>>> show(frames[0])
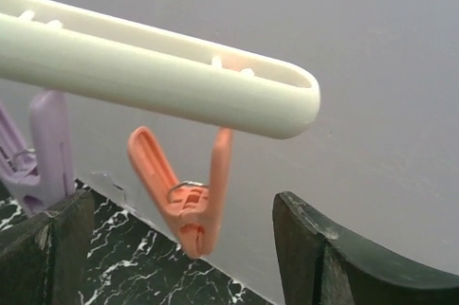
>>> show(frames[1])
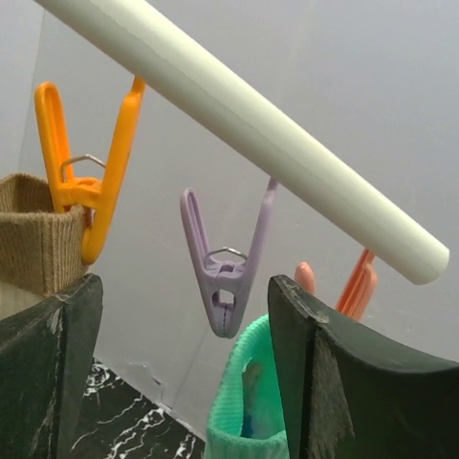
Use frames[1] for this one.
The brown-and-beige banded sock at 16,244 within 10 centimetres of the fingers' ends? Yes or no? yes
